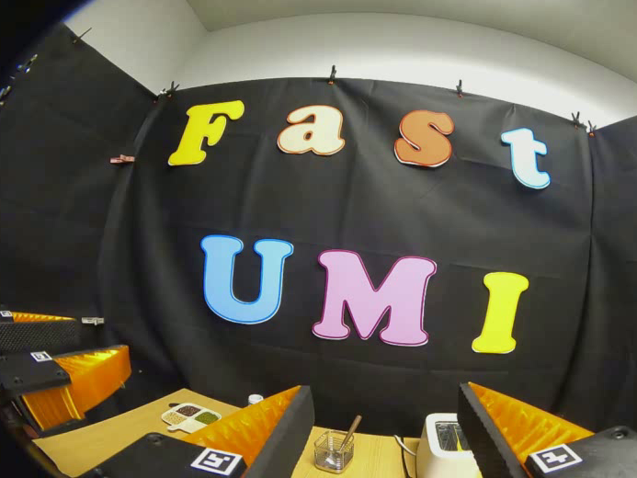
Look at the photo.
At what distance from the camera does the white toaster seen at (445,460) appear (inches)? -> 14.5
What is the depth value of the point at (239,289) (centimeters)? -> 95.7
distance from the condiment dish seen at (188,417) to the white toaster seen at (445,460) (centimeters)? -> 70.3
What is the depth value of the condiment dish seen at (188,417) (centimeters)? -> 66.2
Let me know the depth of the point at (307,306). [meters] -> 0.926
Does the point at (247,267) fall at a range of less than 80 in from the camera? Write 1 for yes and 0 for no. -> 1
